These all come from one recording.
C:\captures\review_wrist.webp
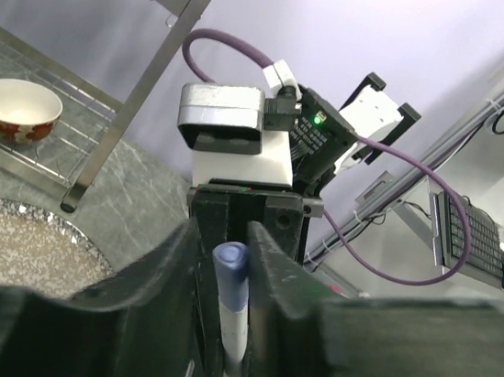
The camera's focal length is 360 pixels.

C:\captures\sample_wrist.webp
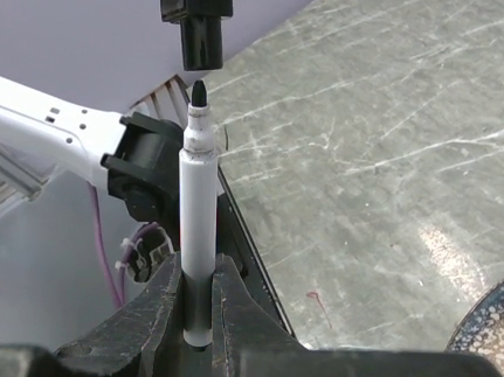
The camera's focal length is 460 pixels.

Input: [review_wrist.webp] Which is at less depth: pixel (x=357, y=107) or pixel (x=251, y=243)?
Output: pixel (x=251, y=243)
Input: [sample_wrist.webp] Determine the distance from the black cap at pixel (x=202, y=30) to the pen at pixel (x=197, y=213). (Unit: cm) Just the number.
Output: 4.2
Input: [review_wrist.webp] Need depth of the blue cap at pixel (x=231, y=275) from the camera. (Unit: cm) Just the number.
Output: 13.1
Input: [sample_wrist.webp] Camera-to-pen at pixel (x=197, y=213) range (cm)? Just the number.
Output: 11.3
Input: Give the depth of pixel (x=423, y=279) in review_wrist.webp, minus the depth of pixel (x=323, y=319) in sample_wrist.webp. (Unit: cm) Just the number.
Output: 60.4
